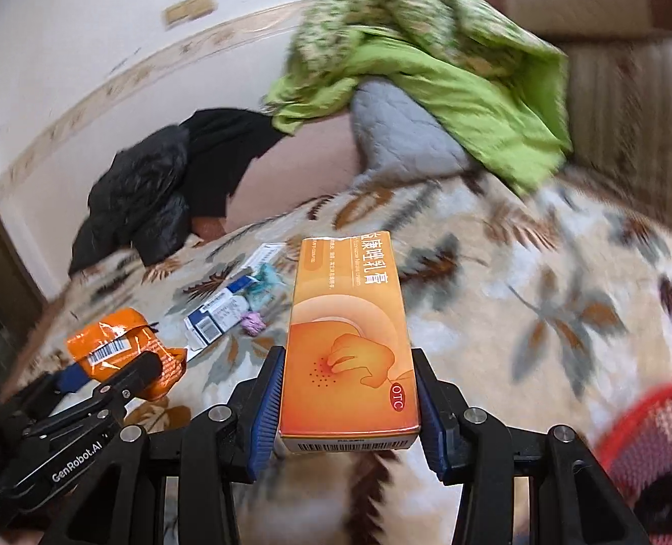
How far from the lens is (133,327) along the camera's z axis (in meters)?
0.18

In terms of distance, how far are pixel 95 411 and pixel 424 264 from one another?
38.3 cm

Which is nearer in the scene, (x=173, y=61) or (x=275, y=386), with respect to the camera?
(x=275, y=386)

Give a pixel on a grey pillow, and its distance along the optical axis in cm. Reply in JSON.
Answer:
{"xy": [400, 127], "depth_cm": 60.7}

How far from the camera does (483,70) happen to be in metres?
0.56

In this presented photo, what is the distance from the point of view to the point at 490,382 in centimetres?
22.9

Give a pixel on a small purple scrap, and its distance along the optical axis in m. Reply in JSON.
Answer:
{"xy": [252, 324], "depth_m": 0.372}

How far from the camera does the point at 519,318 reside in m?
0.27

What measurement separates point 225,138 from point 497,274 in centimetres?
72.5

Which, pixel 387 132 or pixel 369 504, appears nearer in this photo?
pixel 369 504

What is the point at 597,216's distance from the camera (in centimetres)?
36.7

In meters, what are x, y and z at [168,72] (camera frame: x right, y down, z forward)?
(-0.552, -0.654, 0.749)

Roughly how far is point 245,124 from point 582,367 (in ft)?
2.87

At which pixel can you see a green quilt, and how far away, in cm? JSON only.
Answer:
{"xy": [431, 62], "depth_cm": 56.3}

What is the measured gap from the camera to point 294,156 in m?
0.73

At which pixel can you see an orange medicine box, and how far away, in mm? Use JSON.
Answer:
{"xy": [350, 344], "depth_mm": 112}

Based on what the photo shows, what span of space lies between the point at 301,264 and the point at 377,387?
0.07m

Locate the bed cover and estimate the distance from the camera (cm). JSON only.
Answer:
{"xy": [552, 310], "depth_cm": 26.4}

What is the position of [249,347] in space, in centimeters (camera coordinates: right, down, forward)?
(-10.5, 9.0, 35.9)

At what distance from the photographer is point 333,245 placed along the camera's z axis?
0.506 feet

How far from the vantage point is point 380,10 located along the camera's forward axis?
2.028ft

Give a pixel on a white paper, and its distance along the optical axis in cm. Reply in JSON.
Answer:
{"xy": [261, 254], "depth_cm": 51.9}

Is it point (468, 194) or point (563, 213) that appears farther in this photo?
point (468, 194)
